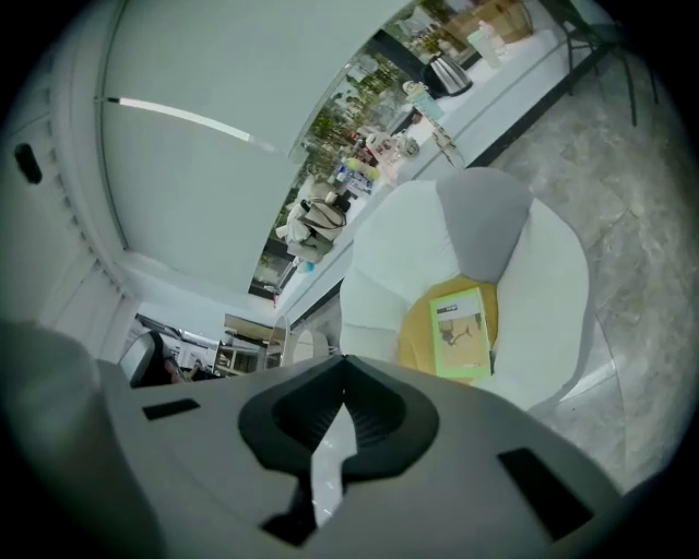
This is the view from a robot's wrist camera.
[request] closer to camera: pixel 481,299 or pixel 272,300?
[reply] Pixel 481,299 is closer.
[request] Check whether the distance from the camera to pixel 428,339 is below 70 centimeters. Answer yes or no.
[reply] Yes.
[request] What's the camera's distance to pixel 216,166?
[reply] Somewhere near 74.8 centimeters.
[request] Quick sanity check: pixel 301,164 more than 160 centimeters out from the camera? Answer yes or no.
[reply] No.
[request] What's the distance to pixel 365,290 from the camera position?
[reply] 72.1 centimeters or so.
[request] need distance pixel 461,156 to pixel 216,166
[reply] It's about 140.6 centimeters.
